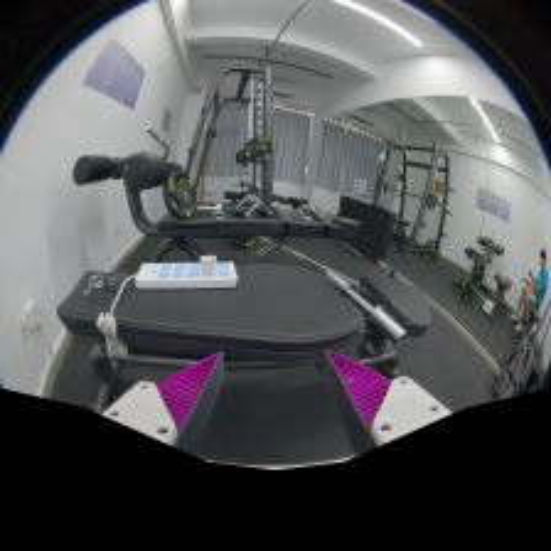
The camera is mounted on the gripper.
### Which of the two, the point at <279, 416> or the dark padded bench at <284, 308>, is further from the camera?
the point at <279, 416>

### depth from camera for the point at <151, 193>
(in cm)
231.1 centimetres

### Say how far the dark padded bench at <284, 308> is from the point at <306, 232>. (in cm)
72.1 centimetres

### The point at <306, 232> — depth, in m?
1.173 metres

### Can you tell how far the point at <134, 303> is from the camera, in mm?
464 millimetres

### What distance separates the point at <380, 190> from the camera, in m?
4.328 metres

